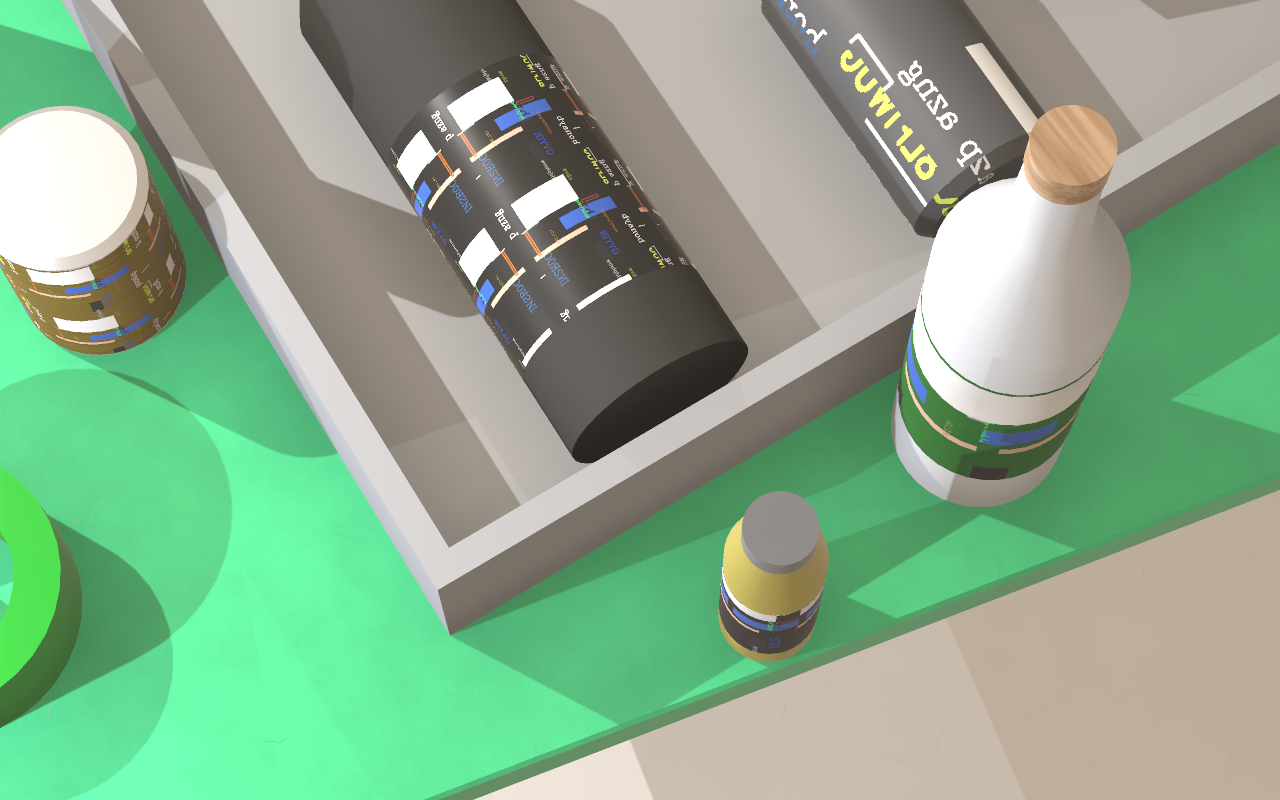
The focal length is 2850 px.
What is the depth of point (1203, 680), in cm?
208.6
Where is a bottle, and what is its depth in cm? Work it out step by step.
Position in the image: (772, 578)
Edges: (722, 570), (824, 582)
Apparent size = √((824 − 722)² + (582 − 570)²) = 103 px
Physical size ≈ 4.1 cm
Distance from the camera = focal length × physical size ÷ apparent size = 2850 × 4.1 ÷ 103 = 113.4 cm
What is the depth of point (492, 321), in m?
1.212
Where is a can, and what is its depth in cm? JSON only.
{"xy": [86, 232], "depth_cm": 116.7}
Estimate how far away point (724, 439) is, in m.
1.201
